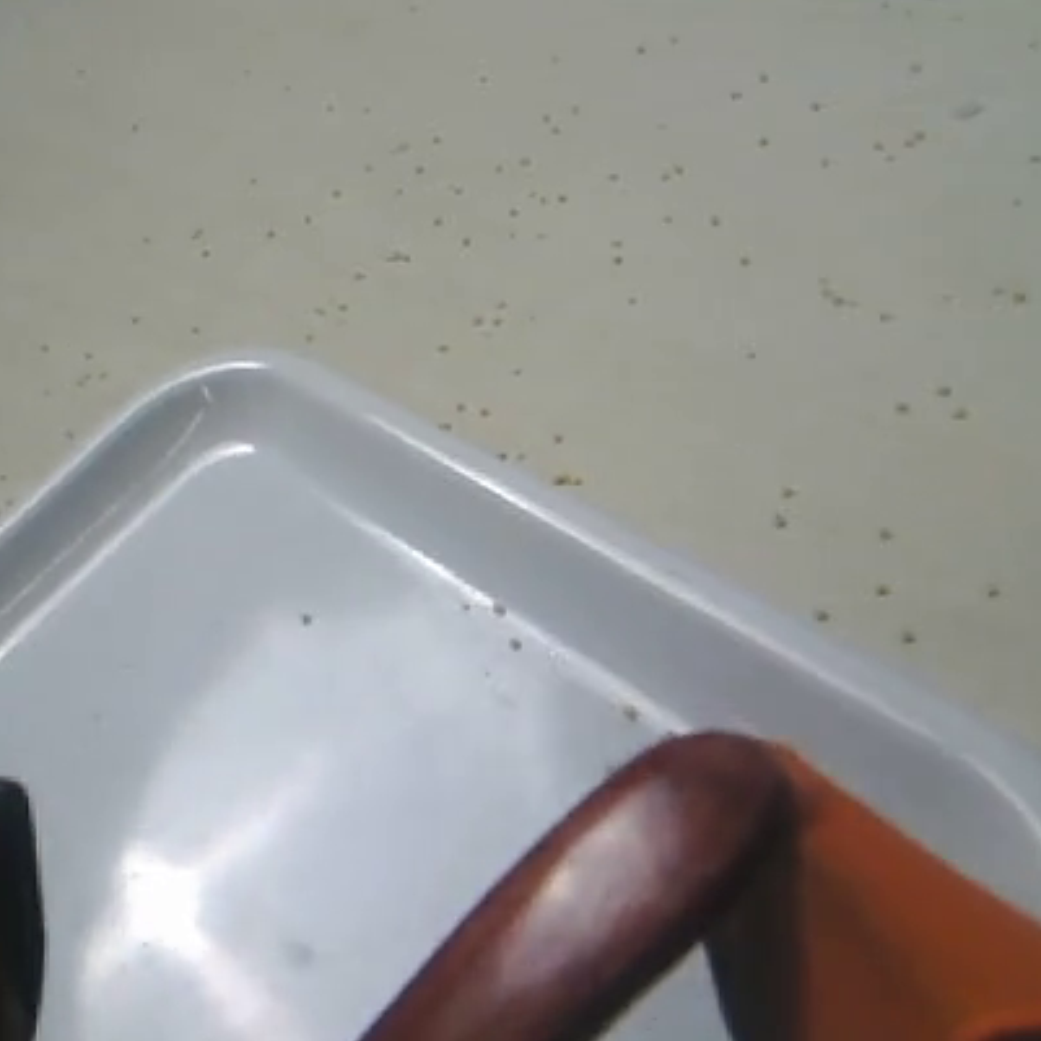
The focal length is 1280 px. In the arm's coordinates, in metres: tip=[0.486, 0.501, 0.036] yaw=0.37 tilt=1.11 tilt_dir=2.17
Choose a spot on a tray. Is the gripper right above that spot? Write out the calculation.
Tray: at (294, 658)
Spot straight below the gripper: (523, 1033)
Error right in the picture ≈ -0.033 m
Error up in the picture ≈ 0.063 m
Picture right, in the arm's axes = (cos(yaw), sin(yaw)) = (cos(0.37), sin(0.37)) = (0.932, 0.362)
Picture up, in the arm's axes = (-sin(yaw), cos(yaw)) = (-0.362, 0.932)
Move = error right × picture right + error up × picture up = -0.033 × (0.932, 0.362) + 0.063 × (-0.362, 0.932) = (-0.054, 0.047) m
Goal = tip + move = (0.486, 0.501) + (-0.054, 0.047) = (0.432, 0.548) m
Length of the move = √((-0.054)² + 0.047²) = 0.072 m
Lined up (within 0.02 m)? 0.072 ≥ 0.02, so no
